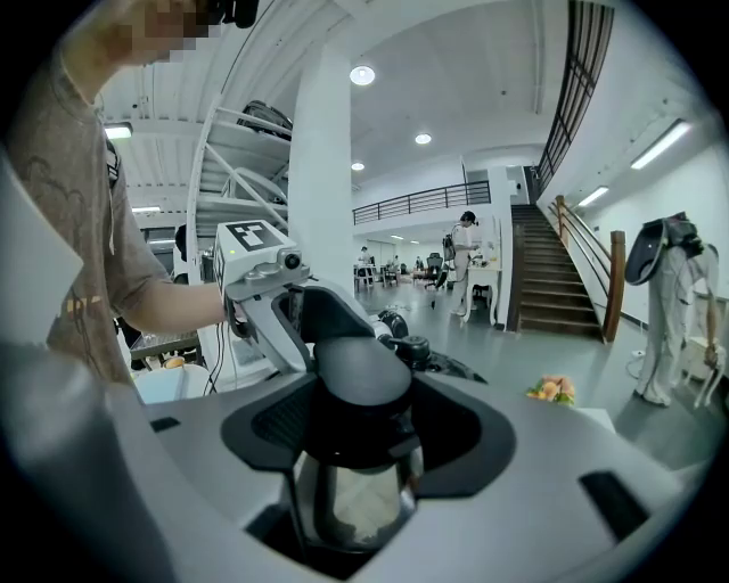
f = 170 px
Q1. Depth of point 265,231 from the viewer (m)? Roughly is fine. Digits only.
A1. 0.19

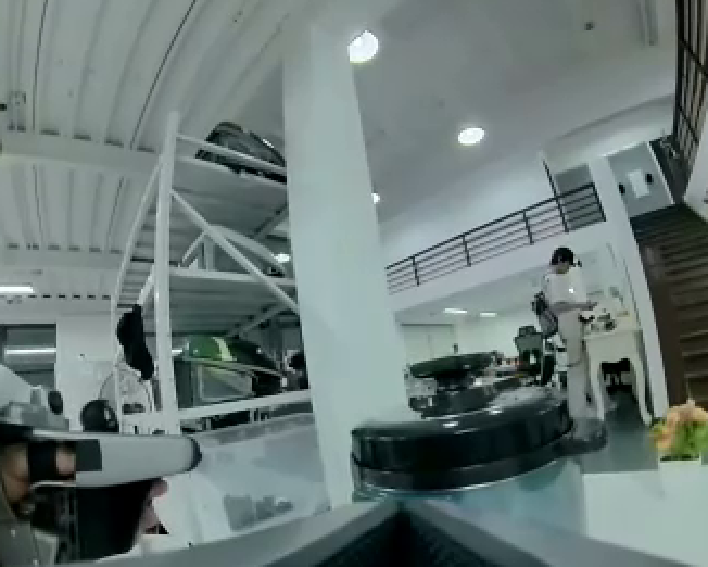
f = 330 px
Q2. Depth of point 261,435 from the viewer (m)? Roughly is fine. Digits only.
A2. 1.01

